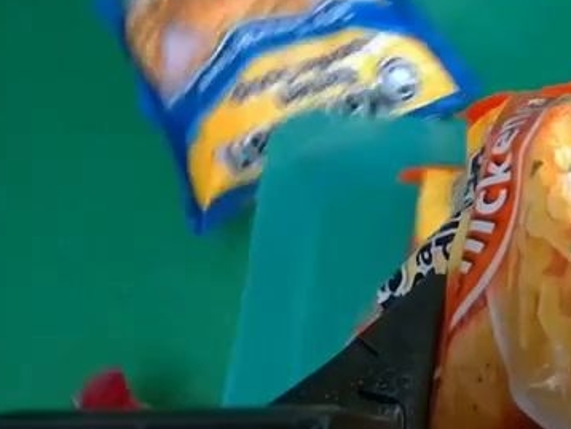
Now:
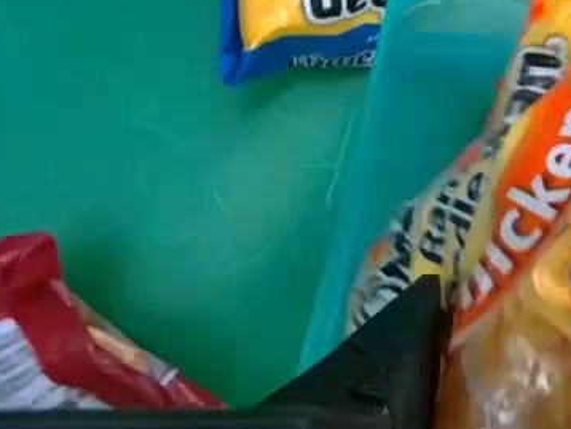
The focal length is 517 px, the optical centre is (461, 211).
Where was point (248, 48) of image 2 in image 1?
[203, 207]
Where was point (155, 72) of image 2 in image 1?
[161, 242]
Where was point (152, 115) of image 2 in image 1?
[166, 270]
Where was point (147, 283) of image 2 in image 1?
[190, 383]
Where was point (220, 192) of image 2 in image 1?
[222, 306]
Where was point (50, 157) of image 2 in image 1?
[111, 319]
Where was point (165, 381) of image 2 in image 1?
out of view
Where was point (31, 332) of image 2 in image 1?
out of view
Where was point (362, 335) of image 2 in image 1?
on the gripper
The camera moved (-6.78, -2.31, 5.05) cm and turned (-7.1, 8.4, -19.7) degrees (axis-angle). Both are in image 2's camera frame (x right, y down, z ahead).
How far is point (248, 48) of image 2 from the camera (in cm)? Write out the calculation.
In image 1: (203, 207)
Lens distortion: small
With the camera's turn undone = (203, 207) rotated by (7.1, -8.4, 19.7) degrees = (125, 30)
Shift in x = 125 - 248 = -123 px
Pixels from centre = 125 - 461 = -336 px
Depth = (focal length · move right - pixels from centre · move ahead) / shift = (517 · (-6.78) - (-336) · 5.05) / (-123) = (-3505.26 - (-1696.8)) / (-123) = -1808.46 / (-123) = 14.7 cm
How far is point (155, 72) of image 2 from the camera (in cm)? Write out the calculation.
In image 1: (161, 242)
Lens distortion: small
With the camera's turn undone = (161, 242) rotated by (7.1, -8.4, 19.7) degrees = (66, 49)
Shift in x = 66 - 155 = -89 px
Pixels from centre = 66 - 461 = -395 px
Depth = (focal length · move right - pixels from centre · move ahead) / shift = (517 · (-6.78) - (-395) · 5.05) / (-89) = (-3505.26 - (-1994.75)) / (-89) = -1510.51 / (-89) = 17.0 cm
